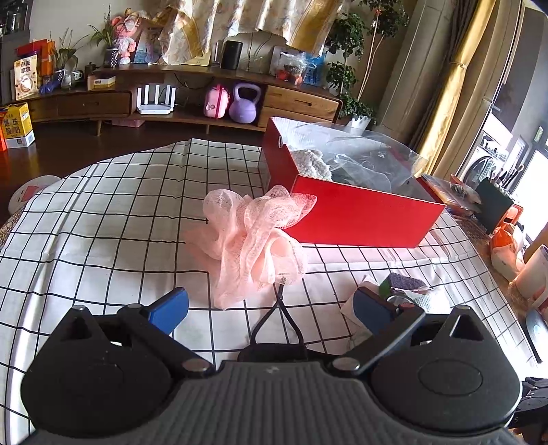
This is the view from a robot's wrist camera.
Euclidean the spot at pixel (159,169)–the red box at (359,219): 33.6 centimetres.
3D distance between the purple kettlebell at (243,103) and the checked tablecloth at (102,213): 139.2 centimetres.
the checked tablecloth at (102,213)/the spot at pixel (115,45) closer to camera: The checked tablecloth at (102,213).
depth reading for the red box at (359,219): 33.9 centimetres.
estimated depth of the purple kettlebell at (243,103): 146.9 centimetres.
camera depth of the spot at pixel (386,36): 128.1 centimetres.
